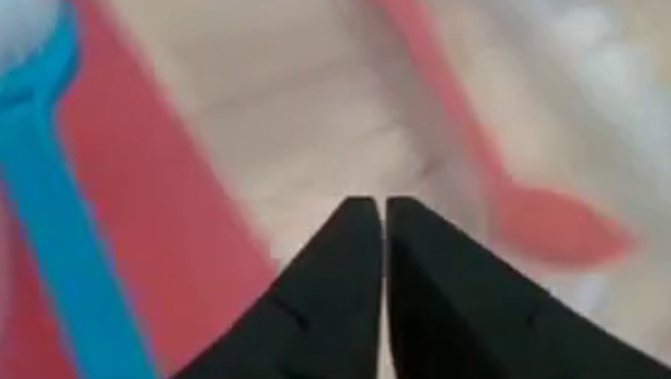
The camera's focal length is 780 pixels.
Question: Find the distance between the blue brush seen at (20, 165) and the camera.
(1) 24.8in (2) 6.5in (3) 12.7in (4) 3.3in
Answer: 2

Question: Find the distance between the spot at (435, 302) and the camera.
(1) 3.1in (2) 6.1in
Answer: 1

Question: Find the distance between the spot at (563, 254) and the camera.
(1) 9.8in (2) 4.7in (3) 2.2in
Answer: 1

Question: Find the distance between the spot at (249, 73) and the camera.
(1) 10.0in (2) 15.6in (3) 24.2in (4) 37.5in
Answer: 1

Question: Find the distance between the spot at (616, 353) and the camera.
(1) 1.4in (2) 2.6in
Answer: 2

